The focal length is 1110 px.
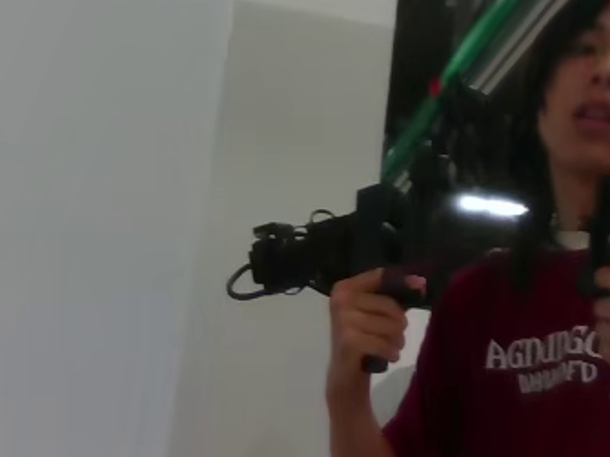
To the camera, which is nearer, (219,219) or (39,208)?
(39,208)

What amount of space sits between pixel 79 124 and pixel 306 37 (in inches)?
49.71

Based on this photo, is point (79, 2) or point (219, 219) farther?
point (219, 219)

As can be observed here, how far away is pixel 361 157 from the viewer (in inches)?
80.02

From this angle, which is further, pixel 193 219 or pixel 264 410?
pixel 264 410

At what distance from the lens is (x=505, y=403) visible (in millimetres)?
1128

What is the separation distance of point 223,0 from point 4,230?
27.1cm

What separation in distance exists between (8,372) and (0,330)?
1.24 inches

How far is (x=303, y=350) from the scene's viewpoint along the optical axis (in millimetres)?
1881

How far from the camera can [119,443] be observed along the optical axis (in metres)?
0.812

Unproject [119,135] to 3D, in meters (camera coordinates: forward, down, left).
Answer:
(0.870, -0.074, 0.147)

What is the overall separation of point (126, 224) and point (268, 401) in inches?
40.67

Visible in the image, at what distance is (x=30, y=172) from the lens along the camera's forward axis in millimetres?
841

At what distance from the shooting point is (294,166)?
78.72 inches

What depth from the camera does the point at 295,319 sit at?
6.211 feet

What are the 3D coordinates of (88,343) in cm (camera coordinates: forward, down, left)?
(82.2, 8.6, 16.2)

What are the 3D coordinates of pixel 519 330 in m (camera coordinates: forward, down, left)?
(1.140, 0.102, -0.214)

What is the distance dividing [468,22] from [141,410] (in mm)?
5262

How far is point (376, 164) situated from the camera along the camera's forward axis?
2.033 metres

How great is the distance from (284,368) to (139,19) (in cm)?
105.2

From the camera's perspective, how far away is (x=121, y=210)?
855mm
